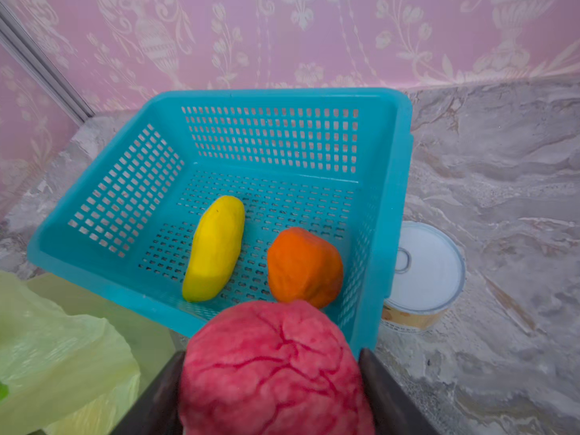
Prompt: Tell me: pixel (0, 240) or the orange fruit near (303, 267), which is nearer the camera? Reply in plain English.
Response: Between pixel (0, 240) and the orange fruit near (303, 267), the lens is nearest to the orange fruit near (303, 267).

Prompt: Range to the long yellow fruit near (215, 249) in mm? Reply in plain English.
Response: The long yellow fruit near (215, 249) lies at roughly 281 mm from the camera.

Prompt: what depth is the pull-tab can near (423, 264) at
Report lengths in mm. Reply in plain English.
Response: The scene depth at the pull-tab can near (423, 264) is 222 mm.

Prompt: Pick the nearer of pixel (428, 410) and the pink-red bumpy fruit near (274, 376). Reply in plain English.
Response: Between pixel (428, 410) and the pink-red bumpy fruit near (274, 376), the lens is nearest to the pink-red bumpy fruit near (274, 376).

Prompt: Please report how much more distance separates the camera from pixel (453, 26) than from pixel (496, 192). Report lengths in mm. Reply in plain English.
Response: The front-to-back separation from pixel (496, 192) back to pixel (453, 26) is 67 mm.

Prompt: Report the depth value at pixel (183, 410). Report lengths in mm. Reply in plain English.
Response: Judging by eye, pixel (183, 410) is 73 mm from the camera.

Prompt: Checking: how far is pixel (133, 271) from my camera right now in mm? Reply in plain English.
Response: The distance between the lens and pixel (133, 271) is 350 mm.

Prompt: What distance is pixel (324, 4) from the camera at in mm? Reply in plain English.
Response: The camera is separated from pixel (324, 4) by 382 mm.

